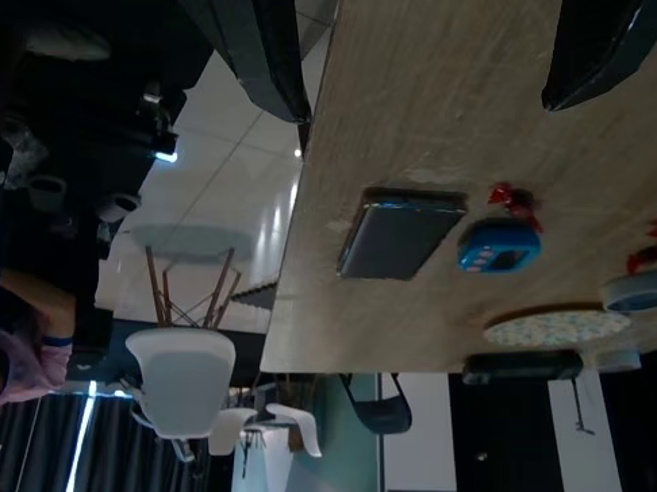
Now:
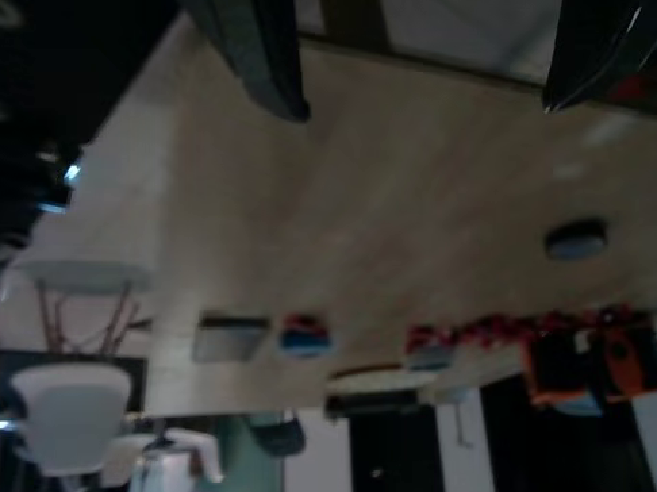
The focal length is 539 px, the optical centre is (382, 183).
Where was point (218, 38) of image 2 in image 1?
on the gripper
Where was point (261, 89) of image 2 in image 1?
on the gripper
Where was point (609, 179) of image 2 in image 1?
out of view
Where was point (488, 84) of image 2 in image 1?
out of view
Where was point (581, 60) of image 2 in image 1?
on the gripper
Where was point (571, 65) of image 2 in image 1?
on the gripper
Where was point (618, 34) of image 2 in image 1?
on the gripper
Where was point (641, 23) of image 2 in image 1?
on the gripper
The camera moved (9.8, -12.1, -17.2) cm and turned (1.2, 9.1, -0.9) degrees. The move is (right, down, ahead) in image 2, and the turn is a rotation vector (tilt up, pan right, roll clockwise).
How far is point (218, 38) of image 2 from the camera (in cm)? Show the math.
Same point in image 1: it moves with the camera, so can't triangulate
Depth ≈ 7.6 cm
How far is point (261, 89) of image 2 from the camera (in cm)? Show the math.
Same point in image 1: it moves with the camera, so can't triangulate
Depth ≈ 8.8 cm
